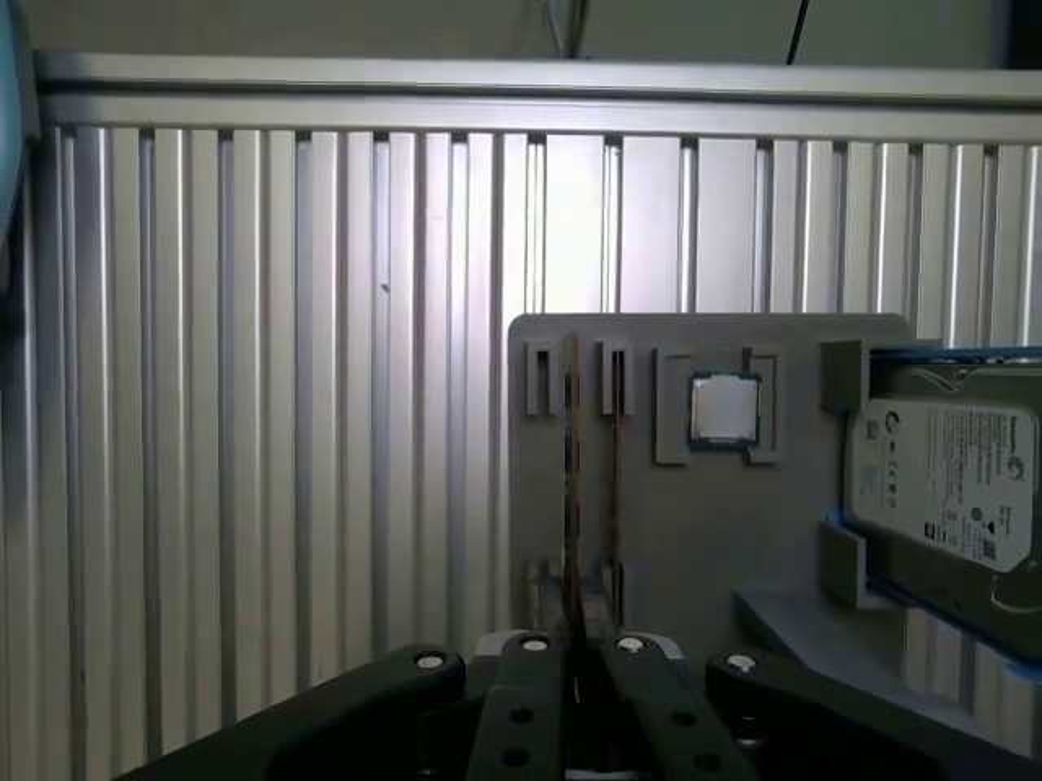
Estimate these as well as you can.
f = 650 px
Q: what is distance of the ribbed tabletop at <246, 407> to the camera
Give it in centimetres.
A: I'd estimate 33.1 centimetres.
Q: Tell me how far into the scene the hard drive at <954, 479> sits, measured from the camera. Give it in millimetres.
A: 242 millimetres or so.
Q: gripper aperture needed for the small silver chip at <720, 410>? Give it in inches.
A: Probably around 1.3 inches.
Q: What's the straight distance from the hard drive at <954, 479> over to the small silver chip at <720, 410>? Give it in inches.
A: It's about 4.0 inches.
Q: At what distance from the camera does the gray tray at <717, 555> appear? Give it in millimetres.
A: It's roughly 327 millimetres from the lens.
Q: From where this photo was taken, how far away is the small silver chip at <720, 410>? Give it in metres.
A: Depth: 0.312 metres.
